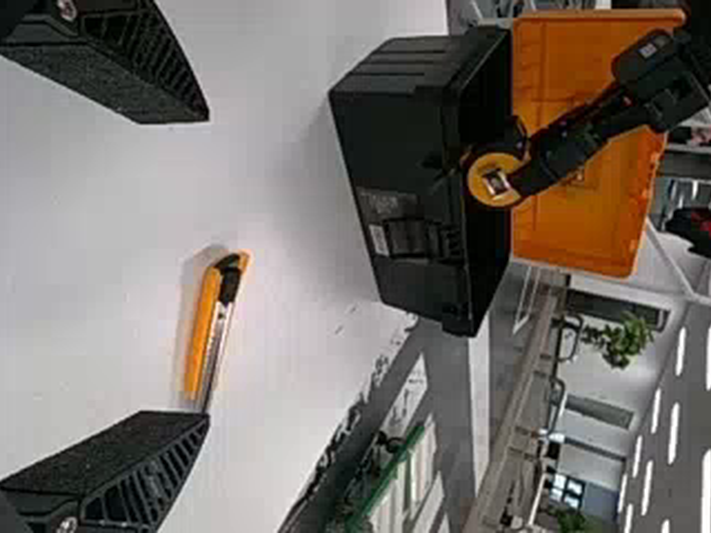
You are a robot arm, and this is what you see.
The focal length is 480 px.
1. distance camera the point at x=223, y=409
1.5 ft
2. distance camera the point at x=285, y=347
1.7 ft
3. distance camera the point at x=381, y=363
8.8 ft
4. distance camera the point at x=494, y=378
19.6 ft
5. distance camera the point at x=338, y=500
8.4 ft
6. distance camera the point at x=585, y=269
2.3 ft
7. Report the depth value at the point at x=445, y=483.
15.1 ft
